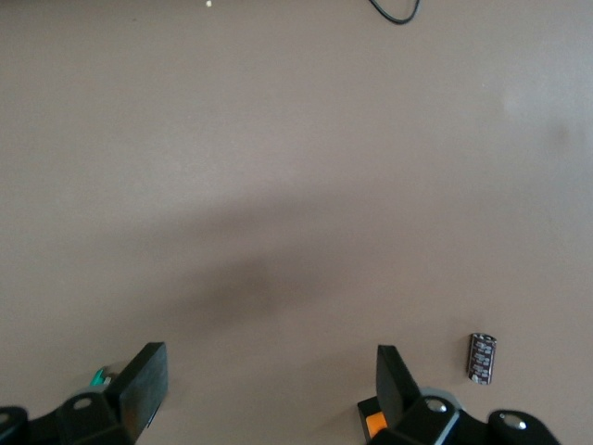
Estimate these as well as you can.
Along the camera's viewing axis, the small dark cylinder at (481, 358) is 48.3 cm out.
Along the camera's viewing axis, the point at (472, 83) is 46.3 cm out.
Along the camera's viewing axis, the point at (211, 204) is 41.3 cm out.
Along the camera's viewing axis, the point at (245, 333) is 43.6 cm out.
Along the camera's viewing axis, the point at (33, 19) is 36.1 cm out.
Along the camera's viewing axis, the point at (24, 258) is 38.1 cm out.
